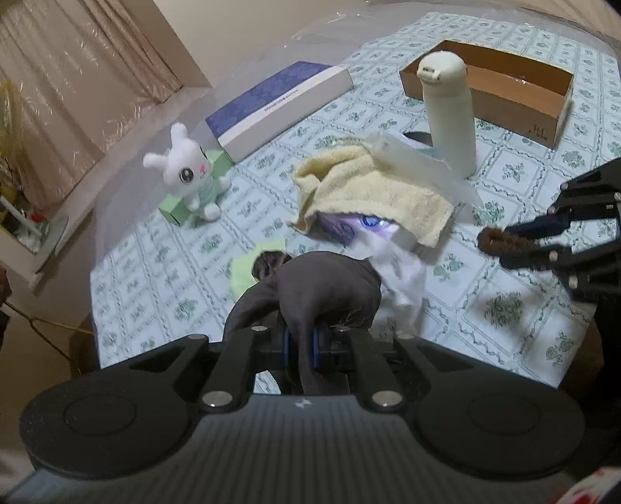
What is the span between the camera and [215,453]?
42 millimetres

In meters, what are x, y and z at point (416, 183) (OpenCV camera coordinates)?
(0.131, -0.071, 0.311)

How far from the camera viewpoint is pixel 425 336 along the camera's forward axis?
0.906 ft

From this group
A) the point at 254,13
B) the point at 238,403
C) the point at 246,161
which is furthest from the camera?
the point at 254,13

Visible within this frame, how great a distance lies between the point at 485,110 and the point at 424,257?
0.305 m

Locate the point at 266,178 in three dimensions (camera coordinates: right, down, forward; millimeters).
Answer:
(-72, -129, 552)

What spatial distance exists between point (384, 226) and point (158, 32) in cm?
160.1

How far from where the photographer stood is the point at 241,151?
616 millimetres

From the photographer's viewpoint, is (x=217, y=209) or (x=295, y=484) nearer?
(x=295, y=484)

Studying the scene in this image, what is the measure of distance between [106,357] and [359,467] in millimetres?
577

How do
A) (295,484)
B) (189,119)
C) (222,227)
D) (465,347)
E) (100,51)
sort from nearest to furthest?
(295,484) < (465,347) < (222,227) < (189,119) < (100,51)

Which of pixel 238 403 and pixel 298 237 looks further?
pixel 298 237

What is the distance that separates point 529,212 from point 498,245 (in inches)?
7.40

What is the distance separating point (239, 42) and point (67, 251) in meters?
1.342

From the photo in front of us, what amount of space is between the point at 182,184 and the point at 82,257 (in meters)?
1.158

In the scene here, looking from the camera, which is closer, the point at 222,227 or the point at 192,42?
the point at 222,227

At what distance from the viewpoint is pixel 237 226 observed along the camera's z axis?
500 mm

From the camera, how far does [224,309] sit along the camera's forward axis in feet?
1.327

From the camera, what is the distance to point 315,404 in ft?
0.193

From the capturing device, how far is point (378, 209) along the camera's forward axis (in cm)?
30.5

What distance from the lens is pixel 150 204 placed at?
0.700m

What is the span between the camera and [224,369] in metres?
0.072

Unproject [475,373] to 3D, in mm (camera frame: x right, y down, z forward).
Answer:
(46, 35, 62)
